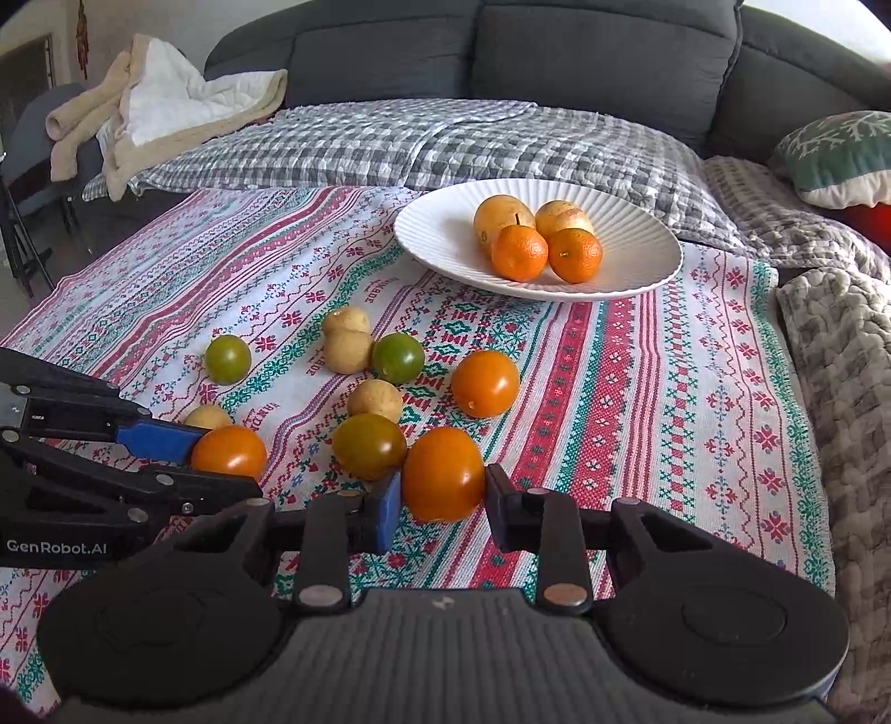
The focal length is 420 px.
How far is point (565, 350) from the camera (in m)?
0.225
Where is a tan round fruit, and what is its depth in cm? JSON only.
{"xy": [376, 395], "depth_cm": 18.9}
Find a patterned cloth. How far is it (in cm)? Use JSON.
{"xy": [663, 395], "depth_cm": 19.9}
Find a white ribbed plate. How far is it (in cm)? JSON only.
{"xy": [641, 255], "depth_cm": 26.8}
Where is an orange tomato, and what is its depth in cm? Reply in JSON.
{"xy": [444, 481], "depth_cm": 13.3}
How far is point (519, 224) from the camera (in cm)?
26.8
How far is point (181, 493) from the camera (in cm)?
12.0
